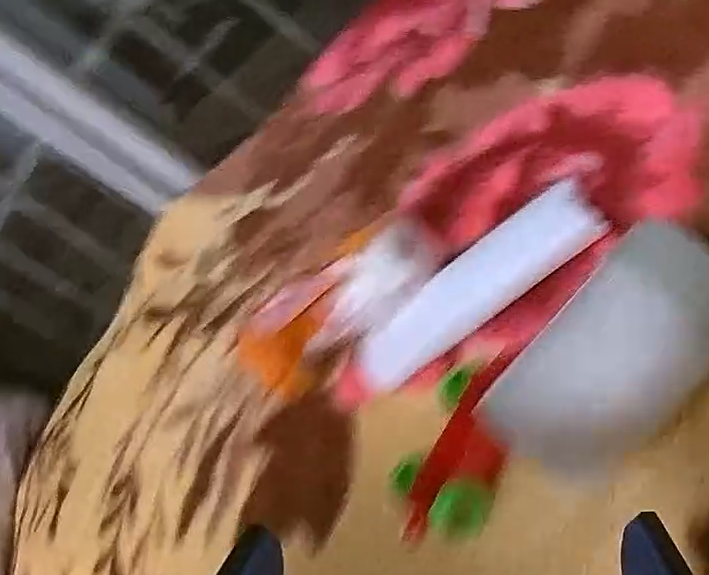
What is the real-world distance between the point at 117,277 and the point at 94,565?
56.0 centimetres

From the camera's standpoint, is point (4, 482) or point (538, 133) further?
point (4, 482)

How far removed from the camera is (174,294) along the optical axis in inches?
22.98

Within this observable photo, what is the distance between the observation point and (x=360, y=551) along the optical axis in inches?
9.33

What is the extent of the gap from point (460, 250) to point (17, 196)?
763 mm

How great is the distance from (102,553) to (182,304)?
0.229 metres

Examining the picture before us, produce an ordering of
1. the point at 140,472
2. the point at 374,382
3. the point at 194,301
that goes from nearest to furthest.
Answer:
the point at 374,382 → the point at 140,472 → the point at 194,301

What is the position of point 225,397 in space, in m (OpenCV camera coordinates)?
(-0.085, 0.069, 0.391)

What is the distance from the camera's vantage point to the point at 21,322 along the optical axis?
3.175ft

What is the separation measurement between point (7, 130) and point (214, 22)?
328 mm

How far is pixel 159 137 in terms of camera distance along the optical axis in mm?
645

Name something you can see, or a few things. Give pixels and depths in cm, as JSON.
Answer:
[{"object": "cup", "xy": [609, 354], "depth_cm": 15.4}]

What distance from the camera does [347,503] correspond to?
0.854 feet

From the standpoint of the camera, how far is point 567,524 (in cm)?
16.6

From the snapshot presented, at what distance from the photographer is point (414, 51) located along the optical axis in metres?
0.455

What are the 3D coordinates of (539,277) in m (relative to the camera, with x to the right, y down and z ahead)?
(0.070, -0.005, 0.228)

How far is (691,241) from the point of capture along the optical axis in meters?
0.150

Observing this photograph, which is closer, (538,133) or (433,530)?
(433,530)
